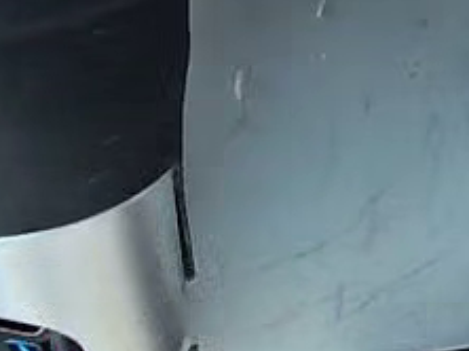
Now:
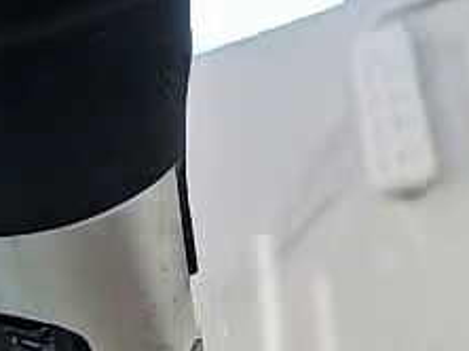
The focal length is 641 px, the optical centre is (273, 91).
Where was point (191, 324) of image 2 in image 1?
on the gripper
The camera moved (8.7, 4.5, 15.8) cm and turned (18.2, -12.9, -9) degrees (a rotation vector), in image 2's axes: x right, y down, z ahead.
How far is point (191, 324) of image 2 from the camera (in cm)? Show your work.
Same point in image 1: it moves with the camera, so can't triangulate
Depth ≈ 8.8 cm
